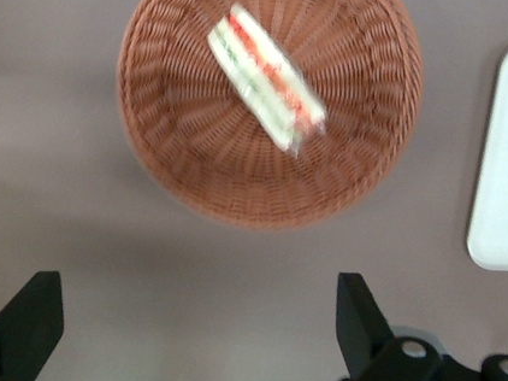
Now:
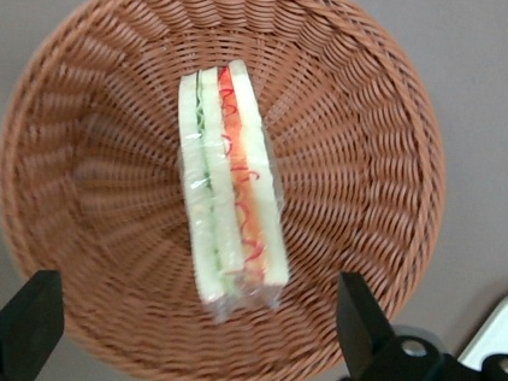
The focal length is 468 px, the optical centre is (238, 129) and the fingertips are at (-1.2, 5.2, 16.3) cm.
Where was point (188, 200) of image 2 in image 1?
[247, 103]
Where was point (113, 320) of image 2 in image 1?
[249, 204]
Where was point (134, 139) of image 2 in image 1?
[200, 90]
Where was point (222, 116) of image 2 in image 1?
[242, 44]
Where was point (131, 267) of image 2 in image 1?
[242, 168]
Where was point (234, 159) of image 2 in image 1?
[261, 66]
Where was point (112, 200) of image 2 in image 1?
[207, 134]
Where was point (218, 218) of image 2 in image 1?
[269, 102]
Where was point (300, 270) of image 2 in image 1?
[348, 115]
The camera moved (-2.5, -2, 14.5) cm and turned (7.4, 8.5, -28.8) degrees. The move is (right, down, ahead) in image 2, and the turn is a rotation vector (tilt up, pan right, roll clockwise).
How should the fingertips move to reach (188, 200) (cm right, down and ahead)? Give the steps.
Match in image 1: (247, 103)
Lens distortion: small
Without the rotation = (247, 103) rotated by (-7.4, -8.5, 28.8) degrees = (177, 152)
Disparity in y = 152 − 200 = -48 px
Pixels from centre = 152 − 129 = 23 px
Depth = (focal length × move down − pixels from centre × move ahead) / disparity = (468 × (-2) − 23 × 14.5) / (-48) = (-936 − 333.5) / (-48) = -1269.5 / (-48) = 26.4 cm
Right of the camera = (x − centre x) × depth / focal length = (188 − 238) × 26.4 / 468 = -2.8 cm
Down from the camera = (y − centre y) × depth / focal length = (200 − 129) × 26.4 / 468 = 4.0 cm
From the fingertips = (right, down, depth) − fingertips = (-2.8, 4.0, 26.4) − (-1.2, 5.2, 16.3) = (-1.6, -1.2, 10.1) cm
Is that point where the fingertips would close? no
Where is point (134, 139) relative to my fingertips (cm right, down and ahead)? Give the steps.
Match in image 1: (200, 90)
Lens distortion: small
Without the rotation = (200, 90) rotated by (-7.4, -8.5, 28.8) degrees = (141, 117)
Disparity in y = 117 − 139 = -22 px
Pixels from centre = 117 − 129 = -12 px
Depth = (focal length × move down − pixels from centre × move ahead) / disparity = (468 × (-2) − (-12) × 14.5) / (-22) = (-936 − (-174)) / (-22) = -762 / (-22) = 34.6 cm
Right of the camera = (x − centre x) × depth / focal length = (134 − 238) × 34.6 / 468 = -7.7 cm
Down from the camera = (y − centre y) × depth / focal length = (139 − 129) × 34.6 / 468 = 0.7 cm
From the fingertips = (right, down, depth) − fingertips = (-7.7, 0.7, 34.6) − (-1.2, 5.2, 16.3) = (-6.5, -4.5, 18.3) cm
Is that point where the fingertips would close? no
